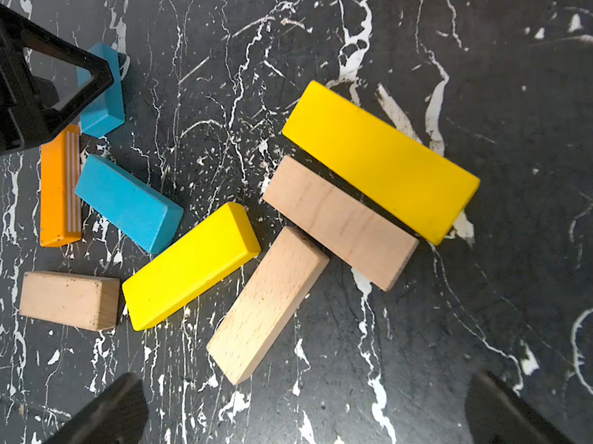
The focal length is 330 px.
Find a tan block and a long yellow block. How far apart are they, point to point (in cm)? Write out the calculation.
Tan block: pixel (339, 222), depth: about 15.4 cm
Long yellow block: pixel (381, 163), depth: about 14.8 cm
Difference across the image: about 3.1 cm
Depth difference = 15.4 - 14.8 = 0.6 cm
Total distance = sqrt(difference across the image^2 + depth difference^2) = sqrt(3.1^2 + 0.6^2) = 3.2 cm
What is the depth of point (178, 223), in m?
0.214
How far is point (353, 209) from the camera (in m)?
0.151
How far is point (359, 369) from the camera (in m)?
0.155
